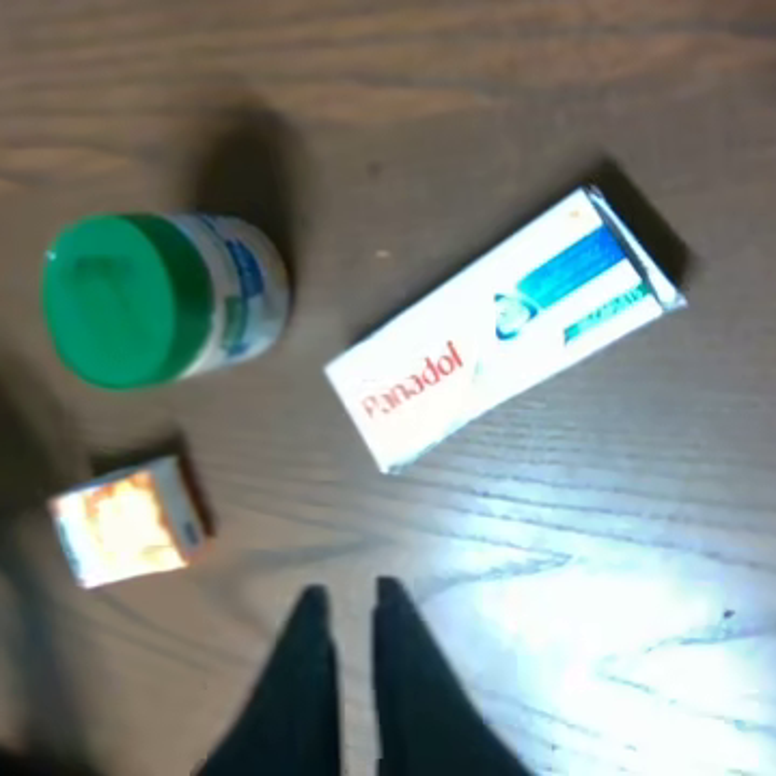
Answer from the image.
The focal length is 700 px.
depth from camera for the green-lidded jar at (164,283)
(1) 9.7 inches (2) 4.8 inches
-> (1) 9.7 inches
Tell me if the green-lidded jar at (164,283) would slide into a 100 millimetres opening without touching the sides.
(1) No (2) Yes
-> (2) Yes
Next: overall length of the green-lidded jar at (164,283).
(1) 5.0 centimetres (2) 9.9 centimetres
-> (2) 9.9 centimetres
